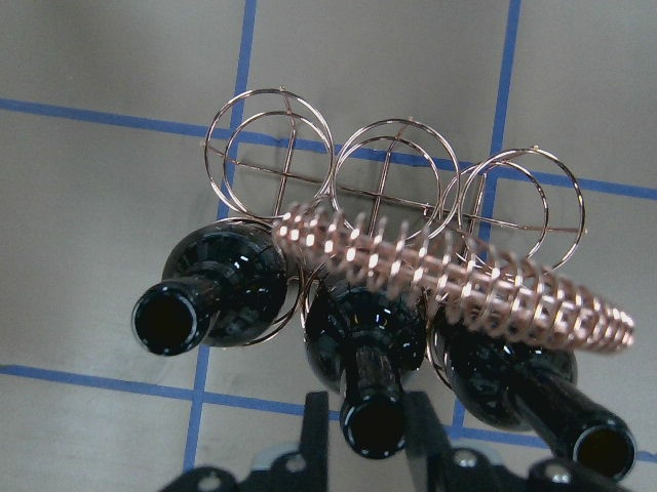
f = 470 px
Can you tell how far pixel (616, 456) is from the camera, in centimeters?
about 17.9 cm
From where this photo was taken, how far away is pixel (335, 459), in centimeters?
about 43.2 cm
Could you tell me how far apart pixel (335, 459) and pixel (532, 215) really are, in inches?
about 11.2 in
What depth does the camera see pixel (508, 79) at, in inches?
about 16.7 in
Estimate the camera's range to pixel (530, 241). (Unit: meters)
about 0.428 m
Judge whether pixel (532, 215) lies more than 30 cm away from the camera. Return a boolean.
true
